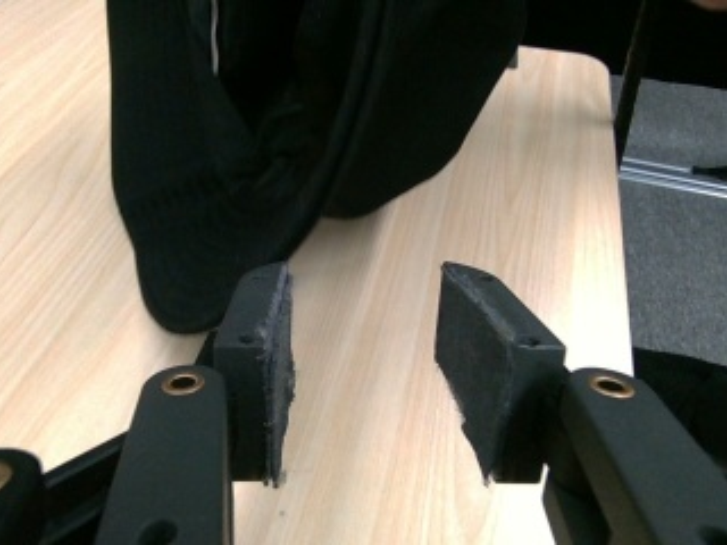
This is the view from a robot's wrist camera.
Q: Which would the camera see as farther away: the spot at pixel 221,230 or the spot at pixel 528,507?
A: spot at pixel 221,230
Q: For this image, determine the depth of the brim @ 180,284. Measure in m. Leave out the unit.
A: 0.265
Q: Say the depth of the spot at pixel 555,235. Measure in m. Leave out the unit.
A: 0.309
